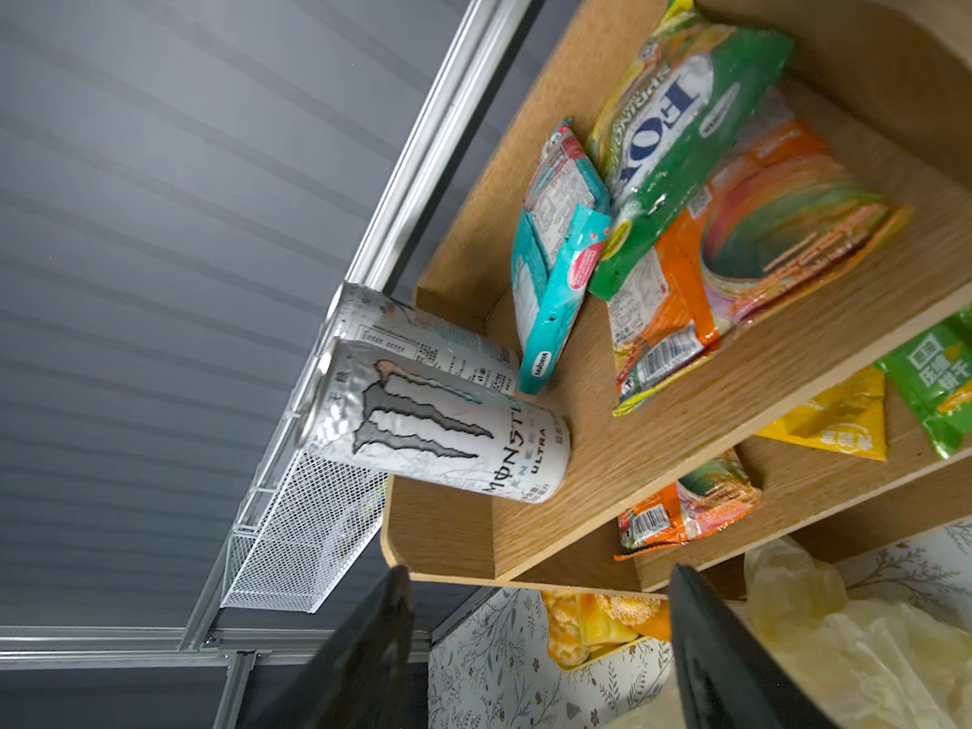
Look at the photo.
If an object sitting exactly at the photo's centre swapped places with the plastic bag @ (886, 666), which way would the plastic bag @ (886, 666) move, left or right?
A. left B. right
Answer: A.
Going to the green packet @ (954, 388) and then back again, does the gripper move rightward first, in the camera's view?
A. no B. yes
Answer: B.
